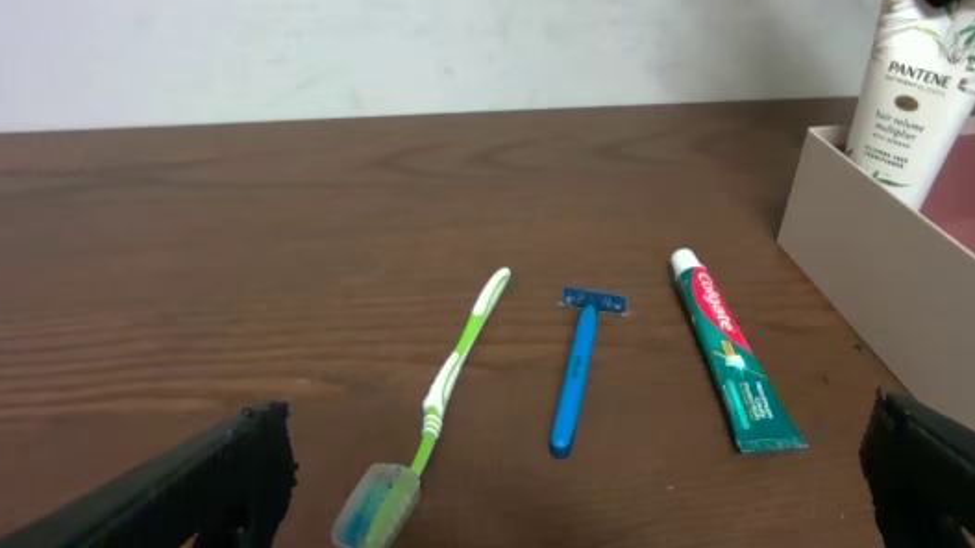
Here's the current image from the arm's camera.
**Question:** Would the white tube get closer to the centre if the camera's view shifted left?
**Answer:** no

**Question:** After a vertical flip of this frame, where would the white tube appear: left or right?
**Answer:** right

